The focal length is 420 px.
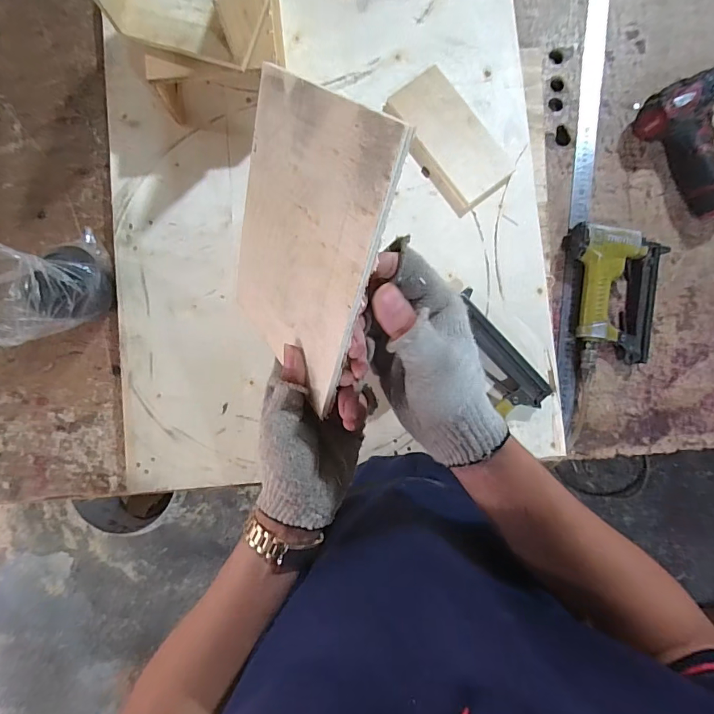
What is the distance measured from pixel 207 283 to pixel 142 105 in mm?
282

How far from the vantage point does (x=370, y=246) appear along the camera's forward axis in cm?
24.6

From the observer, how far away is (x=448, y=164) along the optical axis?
621 millimetres

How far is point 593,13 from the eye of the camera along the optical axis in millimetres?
675

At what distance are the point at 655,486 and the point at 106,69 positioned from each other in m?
1.690

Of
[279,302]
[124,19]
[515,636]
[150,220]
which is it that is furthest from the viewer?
[150,220]

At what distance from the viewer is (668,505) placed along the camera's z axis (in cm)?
131.1

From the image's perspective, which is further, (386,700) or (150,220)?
(150,220)

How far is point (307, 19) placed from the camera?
646 millimetres

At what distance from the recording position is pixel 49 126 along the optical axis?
67.2cm

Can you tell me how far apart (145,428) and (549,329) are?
60.9 cm

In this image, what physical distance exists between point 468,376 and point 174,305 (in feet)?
1.637

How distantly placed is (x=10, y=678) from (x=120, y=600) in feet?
1.289

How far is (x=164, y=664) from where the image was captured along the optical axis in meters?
0.344

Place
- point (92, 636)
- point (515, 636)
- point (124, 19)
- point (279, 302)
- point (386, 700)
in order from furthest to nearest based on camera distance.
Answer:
1. point (92, 636)
2. point (124, 19)
3. point (279, 302)
4. point (515, 636)
5. point (386, 700)

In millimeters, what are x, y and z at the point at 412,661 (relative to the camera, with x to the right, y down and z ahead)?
(34, 182, 253)

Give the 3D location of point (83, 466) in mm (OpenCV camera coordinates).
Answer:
(-419, 168, 649)

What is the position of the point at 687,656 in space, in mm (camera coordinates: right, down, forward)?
(230, 209, 295)

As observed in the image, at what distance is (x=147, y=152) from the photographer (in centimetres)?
63.4

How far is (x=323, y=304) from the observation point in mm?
292

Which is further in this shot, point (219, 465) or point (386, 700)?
point (219, 465)

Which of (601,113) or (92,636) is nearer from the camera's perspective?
(601,113)

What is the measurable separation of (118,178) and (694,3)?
0.942 metres
